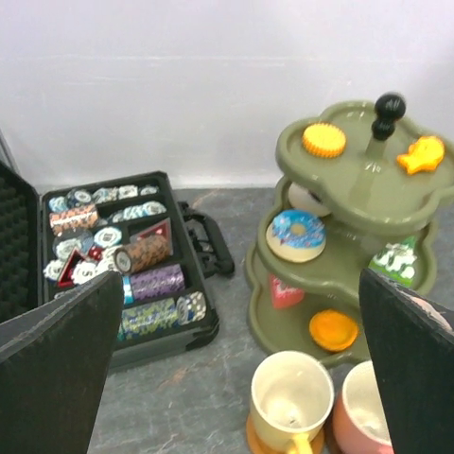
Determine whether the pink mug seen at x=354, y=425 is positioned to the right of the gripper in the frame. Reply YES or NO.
YES
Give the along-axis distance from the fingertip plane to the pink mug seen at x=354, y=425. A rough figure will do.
roughly 2 cm
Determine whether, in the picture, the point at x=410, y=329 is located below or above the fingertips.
below
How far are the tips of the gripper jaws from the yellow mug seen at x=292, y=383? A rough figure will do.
roughly 33 cm
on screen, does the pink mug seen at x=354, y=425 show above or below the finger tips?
below
